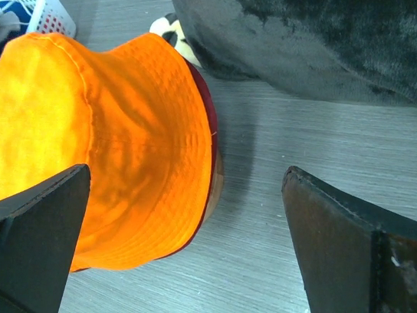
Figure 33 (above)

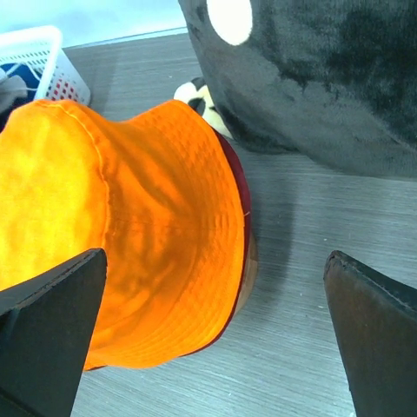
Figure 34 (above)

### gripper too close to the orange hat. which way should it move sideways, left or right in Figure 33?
right

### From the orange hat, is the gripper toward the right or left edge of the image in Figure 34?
right

